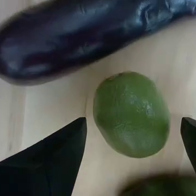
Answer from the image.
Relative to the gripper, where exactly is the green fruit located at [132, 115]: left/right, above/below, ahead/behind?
0 cm to the left; 1 cm up; 1 cm back

